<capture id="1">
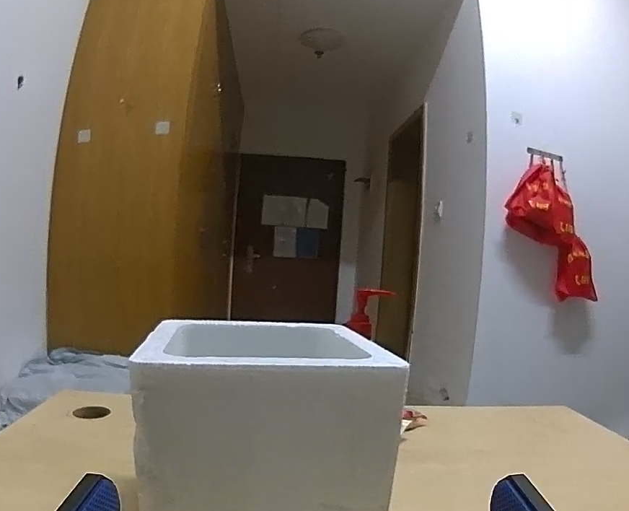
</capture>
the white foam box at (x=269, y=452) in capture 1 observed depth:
0.25 m
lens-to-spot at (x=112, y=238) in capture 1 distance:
1.73 m
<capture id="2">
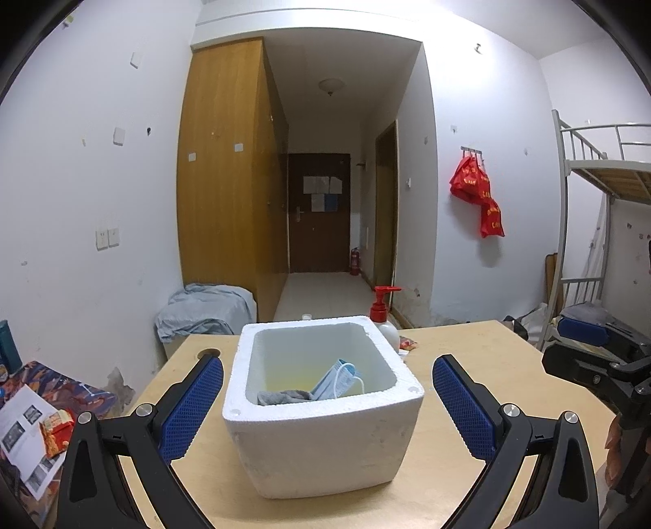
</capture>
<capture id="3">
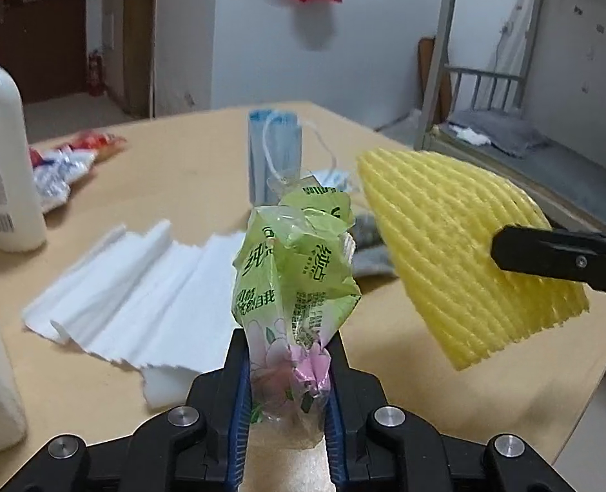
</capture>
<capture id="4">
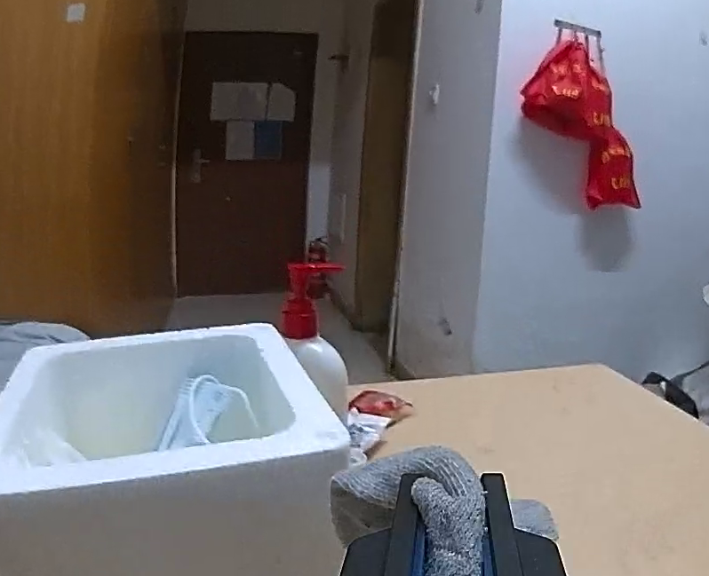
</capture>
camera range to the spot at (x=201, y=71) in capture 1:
2.00 m
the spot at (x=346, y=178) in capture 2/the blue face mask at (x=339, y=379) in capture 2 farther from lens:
the spot at (x=346, y=178) in capture 2
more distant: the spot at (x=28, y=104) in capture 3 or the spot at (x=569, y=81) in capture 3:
the spot at (x=28, y=104) in capture 3
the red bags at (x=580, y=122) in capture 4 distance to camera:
1.65 m
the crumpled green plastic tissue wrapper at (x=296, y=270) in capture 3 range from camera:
0.12 m
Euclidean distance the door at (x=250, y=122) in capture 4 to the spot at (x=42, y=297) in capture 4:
2.76 m
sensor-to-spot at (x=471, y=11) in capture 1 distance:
1.93 m
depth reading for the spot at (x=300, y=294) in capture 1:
4.35 m
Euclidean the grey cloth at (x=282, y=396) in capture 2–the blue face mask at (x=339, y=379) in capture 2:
0.07 m
